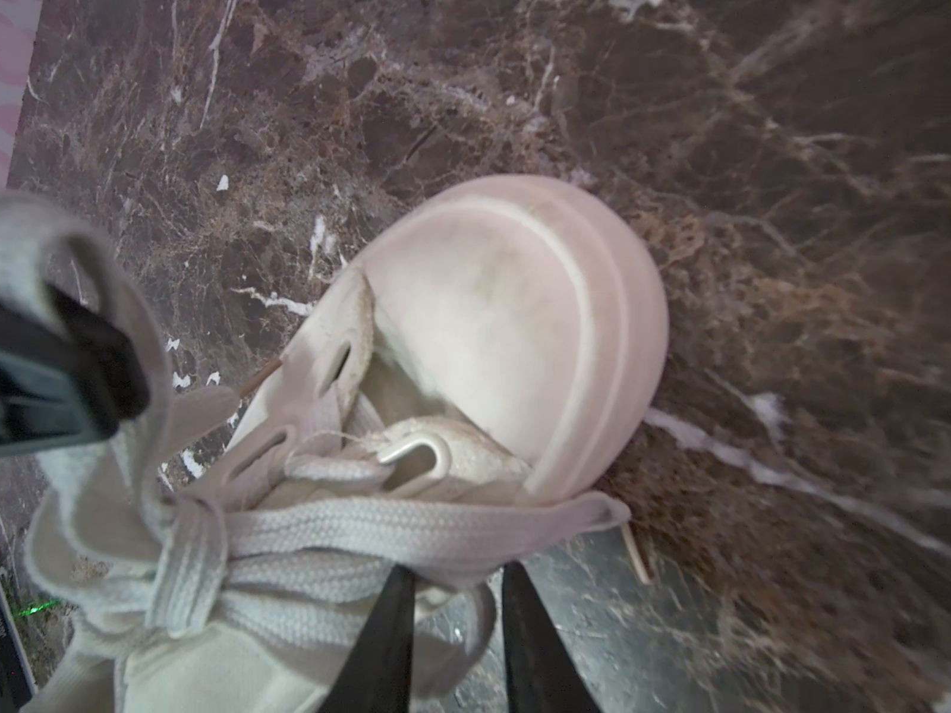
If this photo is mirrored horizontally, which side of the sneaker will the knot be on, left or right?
right
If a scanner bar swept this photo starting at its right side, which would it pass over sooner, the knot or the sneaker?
the sneaker
